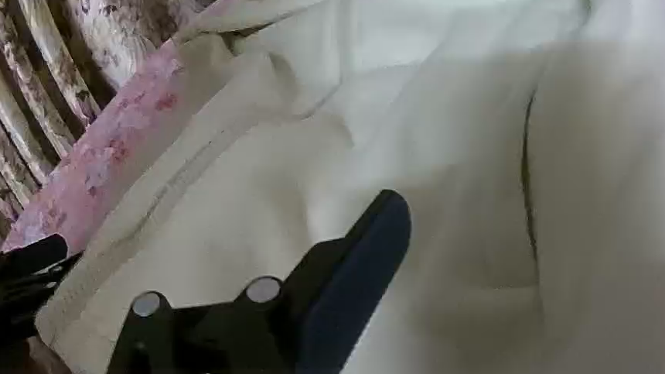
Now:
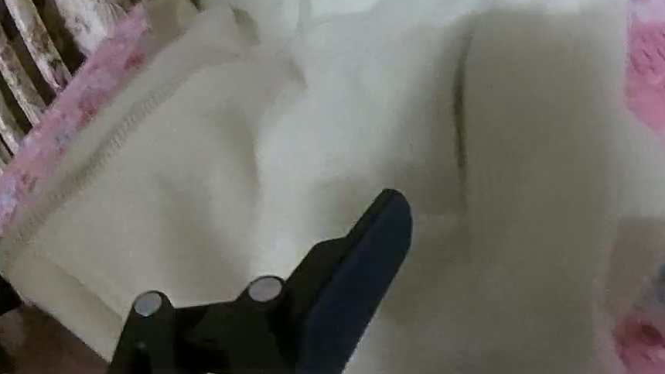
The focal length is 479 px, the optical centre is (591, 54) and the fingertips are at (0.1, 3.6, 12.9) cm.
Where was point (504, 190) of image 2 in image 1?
[577, 267]
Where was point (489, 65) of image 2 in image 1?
[550, 130]
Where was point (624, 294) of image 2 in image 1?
out of view
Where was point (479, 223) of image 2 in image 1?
[554, 299]
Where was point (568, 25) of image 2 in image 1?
[623, 86]
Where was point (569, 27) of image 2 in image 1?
[624, 87]
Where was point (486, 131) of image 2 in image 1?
[552, 200]
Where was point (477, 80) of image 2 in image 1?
[539, 148]
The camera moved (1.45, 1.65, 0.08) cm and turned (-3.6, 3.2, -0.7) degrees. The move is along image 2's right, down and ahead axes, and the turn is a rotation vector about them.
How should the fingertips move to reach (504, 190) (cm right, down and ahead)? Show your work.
In image 1: (577, 267)
Lens distortion: too large to triangulate
Depth by eye ≈ 14.6 cm
Right of the camera ≈ -2.8 cm
Down from the camera ≈ 4.3 cm
From the fingertips = (right, down, depth) − fingertips = (-2.8, 4.3, 14.6) − (0.1, 3.6, 12.9) = (-2.9, 0.7, 1.7) cm
If I closed now, would that point be between the fingertips? maybe
